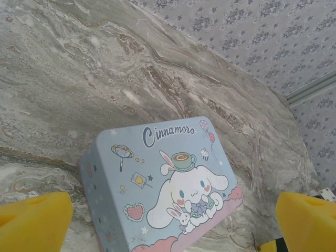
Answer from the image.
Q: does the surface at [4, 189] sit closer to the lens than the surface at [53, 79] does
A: yes
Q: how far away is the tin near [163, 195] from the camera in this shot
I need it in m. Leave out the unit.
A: 0.202
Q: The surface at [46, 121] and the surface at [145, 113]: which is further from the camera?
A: surface at [145, 113]
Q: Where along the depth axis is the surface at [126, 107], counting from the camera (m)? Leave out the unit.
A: 0.316
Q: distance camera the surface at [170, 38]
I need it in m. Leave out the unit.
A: 0.480
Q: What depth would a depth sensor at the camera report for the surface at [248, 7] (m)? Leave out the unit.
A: 0.510
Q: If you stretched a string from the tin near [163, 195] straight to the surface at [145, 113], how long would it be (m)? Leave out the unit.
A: 0.162
